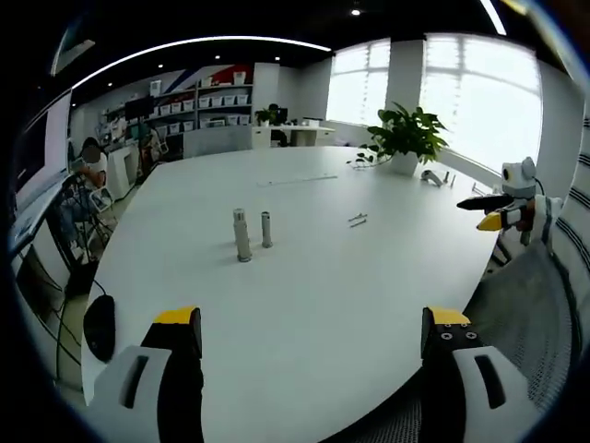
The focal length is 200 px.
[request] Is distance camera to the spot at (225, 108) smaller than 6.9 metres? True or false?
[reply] true
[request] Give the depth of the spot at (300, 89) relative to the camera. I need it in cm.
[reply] 457.8 centimetres
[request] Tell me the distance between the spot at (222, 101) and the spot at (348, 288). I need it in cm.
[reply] 525.3 centimetres
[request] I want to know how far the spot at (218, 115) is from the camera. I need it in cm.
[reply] 399.9 centimetres
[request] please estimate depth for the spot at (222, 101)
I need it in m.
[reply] 3.829 metres
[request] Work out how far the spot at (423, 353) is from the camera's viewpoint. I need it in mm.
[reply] 71 millimetres
